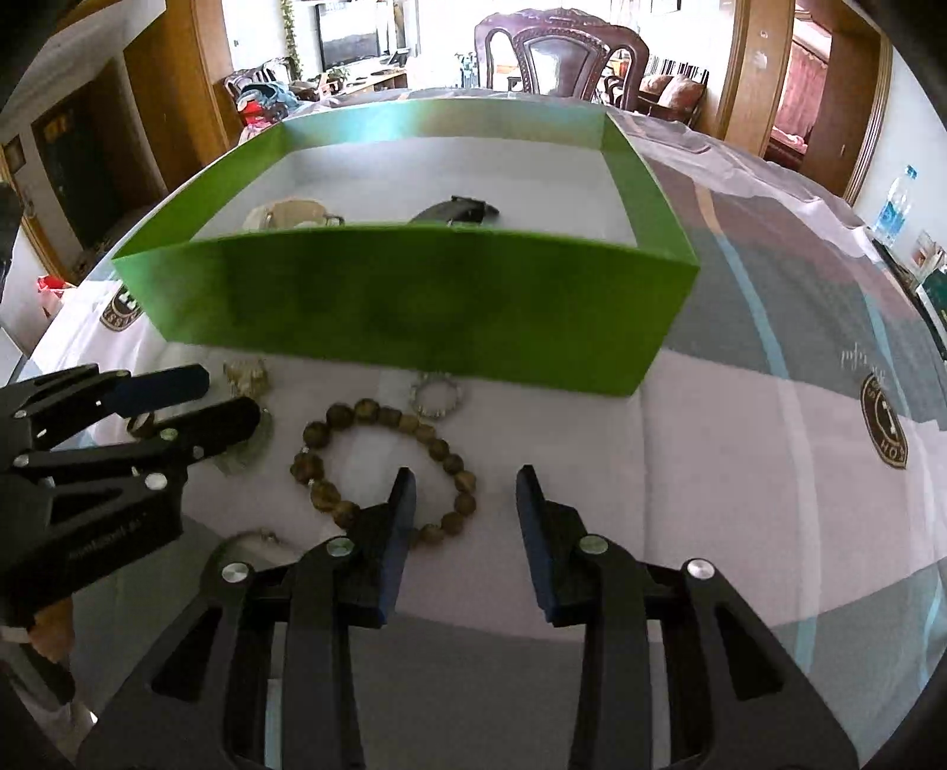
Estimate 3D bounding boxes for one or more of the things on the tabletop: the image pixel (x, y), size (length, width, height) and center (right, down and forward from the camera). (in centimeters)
green box: [559, 313], [30.2, 21.4, 7.2], [-6.0, -11.7, 19.0] cm

